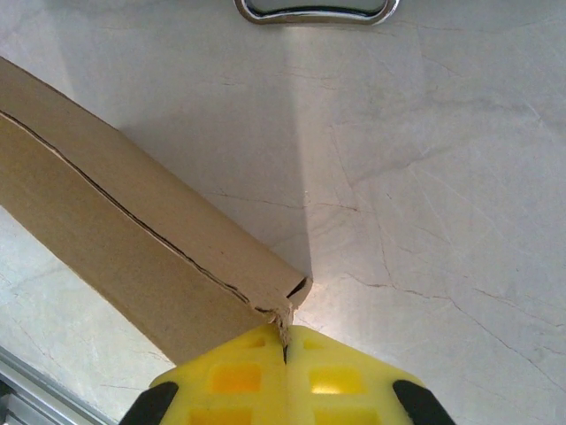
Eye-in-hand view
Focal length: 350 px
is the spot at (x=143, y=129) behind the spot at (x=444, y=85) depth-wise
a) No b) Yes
b)
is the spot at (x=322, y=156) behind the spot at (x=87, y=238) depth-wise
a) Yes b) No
a)
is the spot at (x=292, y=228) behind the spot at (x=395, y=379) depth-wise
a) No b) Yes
b)
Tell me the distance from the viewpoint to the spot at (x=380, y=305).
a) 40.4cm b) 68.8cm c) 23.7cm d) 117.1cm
c)
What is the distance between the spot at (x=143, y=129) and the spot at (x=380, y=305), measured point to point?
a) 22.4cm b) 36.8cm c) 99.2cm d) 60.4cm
a)
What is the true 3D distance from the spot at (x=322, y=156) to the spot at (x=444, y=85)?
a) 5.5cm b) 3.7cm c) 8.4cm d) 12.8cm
c)
